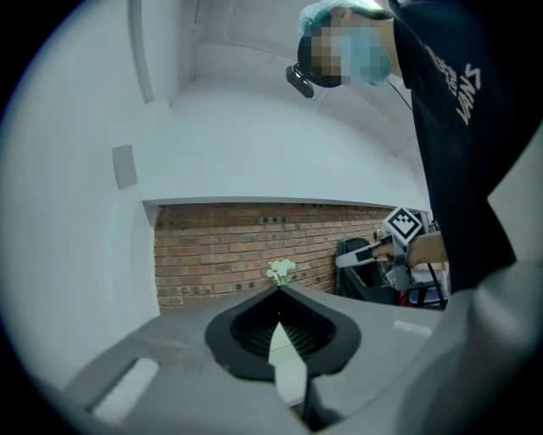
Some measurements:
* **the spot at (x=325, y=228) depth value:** 99 centimetres
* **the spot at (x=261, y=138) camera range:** 82 centimetres
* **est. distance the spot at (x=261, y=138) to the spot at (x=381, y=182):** 136 centimetres
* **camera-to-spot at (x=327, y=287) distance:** 87 centimetres
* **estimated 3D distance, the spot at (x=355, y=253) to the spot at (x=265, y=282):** 65 centimetres
